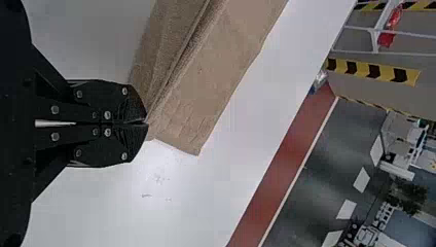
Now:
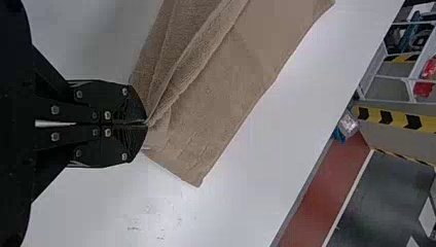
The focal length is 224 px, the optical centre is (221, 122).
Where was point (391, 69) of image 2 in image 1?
[359, 19]
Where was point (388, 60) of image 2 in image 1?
[357, 8]
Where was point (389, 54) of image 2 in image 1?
[358, 2]
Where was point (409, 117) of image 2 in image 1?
[371, 67]
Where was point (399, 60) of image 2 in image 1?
[367, 8]
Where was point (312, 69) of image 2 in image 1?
[291, 38]
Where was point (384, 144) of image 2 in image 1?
[347, 93]
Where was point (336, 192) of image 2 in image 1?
[305, 138]
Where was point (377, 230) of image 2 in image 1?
[337, 165]
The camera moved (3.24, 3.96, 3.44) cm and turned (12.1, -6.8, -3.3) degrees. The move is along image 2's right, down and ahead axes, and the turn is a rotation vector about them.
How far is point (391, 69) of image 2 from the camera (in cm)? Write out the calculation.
Same point in image 1: (359, 19)
Lens distortion: small
With the camera's turn undone = (359, 19) rotated by (-12.1, 6.8, 3.3) degrees = (392, 75)
Shift in y = 75 - 69 = 6 px, too small to triangulate
Depth ≈ 209.9 cm
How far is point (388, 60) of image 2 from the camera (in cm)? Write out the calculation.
Same point in image 1: (357, 8)
Lens distortion: small
With the camera's turn undone = (357, 8) rotated by (-12.1, 6.8, 3.3) degrees = (389, 64)
Shift in y = 64 - 60 = 4 px, too small to triangulate
Depth ≈ 216.8 cm
